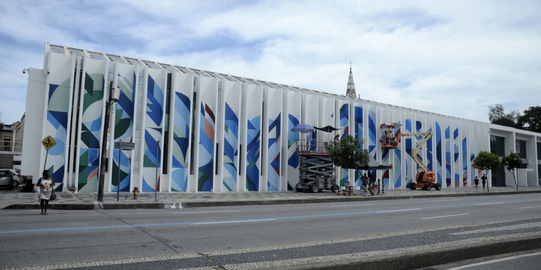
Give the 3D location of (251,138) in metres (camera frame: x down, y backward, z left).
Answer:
(0.25, -28.50, 1.38)

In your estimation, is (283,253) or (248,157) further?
(248,157)

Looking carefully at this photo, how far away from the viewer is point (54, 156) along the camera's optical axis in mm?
22109

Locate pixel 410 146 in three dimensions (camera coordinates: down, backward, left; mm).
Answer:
(1220, -39688, -14342)

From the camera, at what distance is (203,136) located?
26453 millimetres

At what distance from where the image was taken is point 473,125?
46875 millimetres

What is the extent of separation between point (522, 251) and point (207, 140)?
21.0 meters

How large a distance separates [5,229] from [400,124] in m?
33.0

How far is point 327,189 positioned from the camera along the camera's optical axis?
96.0ft

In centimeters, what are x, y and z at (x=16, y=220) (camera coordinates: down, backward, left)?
(243, -1096, 721)

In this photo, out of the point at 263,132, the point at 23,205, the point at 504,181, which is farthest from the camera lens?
the point at 504,181

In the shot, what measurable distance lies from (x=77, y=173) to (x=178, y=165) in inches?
236

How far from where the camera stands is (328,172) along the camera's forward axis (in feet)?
97.4

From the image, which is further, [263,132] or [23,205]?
[263,132]

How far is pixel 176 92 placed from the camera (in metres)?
25.8

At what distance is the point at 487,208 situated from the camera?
17500 mm

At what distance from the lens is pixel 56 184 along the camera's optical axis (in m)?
21.9

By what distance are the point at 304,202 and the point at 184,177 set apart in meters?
8.48

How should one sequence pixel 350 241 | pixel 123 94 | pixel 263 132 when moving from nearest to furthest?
pixel 350 241 → pixel 123 94 → pixel 263 132

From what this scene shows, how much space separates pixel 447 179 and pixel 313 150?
2096 cm

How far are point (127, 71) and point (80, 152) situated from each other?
18.8ft

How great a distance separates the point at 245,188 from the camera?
27.7 meters

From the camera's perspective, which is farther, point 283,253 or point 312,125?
point 312,125
